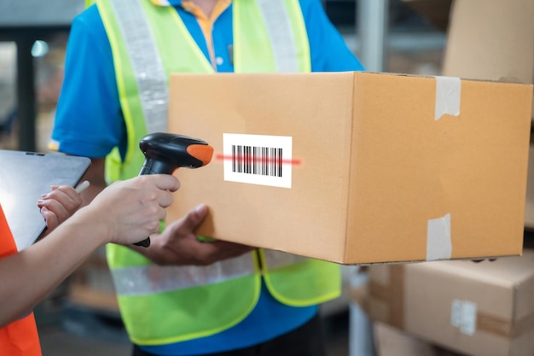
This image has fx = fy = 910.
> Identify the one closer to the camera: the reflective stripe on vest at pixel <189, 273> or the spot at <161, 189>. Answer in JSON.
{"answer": "spot at <161, 189>"}
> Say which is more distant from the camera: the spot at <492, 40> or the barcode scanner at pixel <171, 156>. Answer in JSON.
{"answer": "spot at <492, 40>"}
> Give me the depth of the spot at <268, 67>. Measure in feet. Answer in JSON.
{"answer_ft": 5.1}
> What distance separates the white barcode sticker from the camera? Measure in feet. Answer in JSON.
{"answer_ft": 4.3}
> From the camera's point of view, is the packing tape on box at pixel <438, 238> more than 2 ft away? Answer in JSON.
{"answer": true}
